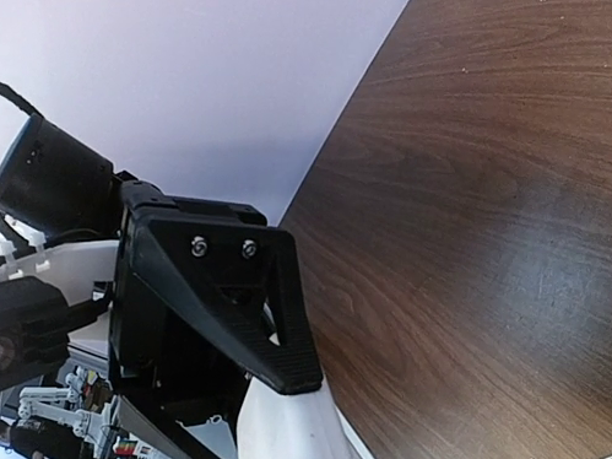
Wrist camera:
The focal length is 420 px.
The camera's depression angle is 25°.
